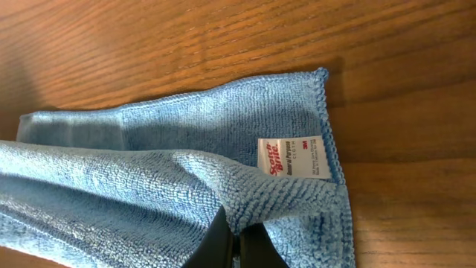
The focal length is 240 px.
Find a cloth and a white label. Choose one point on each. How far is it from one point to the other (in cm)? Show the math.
Cloth: pixel (172, 164), depth ~ 13.3 cm
White label: pixel (293, 157), depth ~ 11.9 cm
Difference in the image plane ~ 6.4 cm
Depth difference = 13.3 - 11.9 = 1.4 cm
Total distance = sqrt(difference in the image plane**2 + depth difference**2) = sqrt(6.4**2 + 1.4**2) = 6.6 cm
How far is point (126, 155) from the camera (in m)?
0.153
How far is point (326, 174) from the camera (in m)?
0.113
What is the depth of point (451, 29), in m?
0.100
